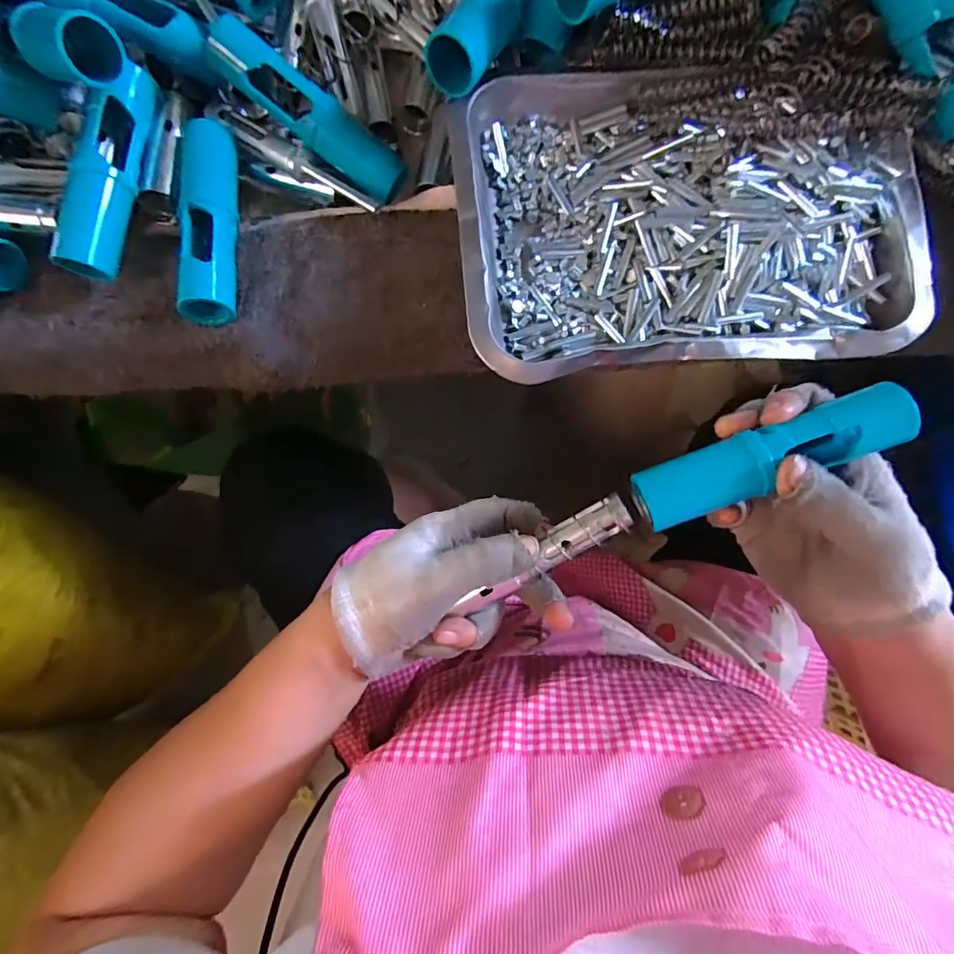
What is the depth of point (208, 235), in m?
0.280
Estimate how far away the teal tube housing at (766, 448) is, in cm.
23.4
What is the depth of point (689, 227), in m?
0.262
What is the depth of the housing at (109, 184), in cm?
28.6
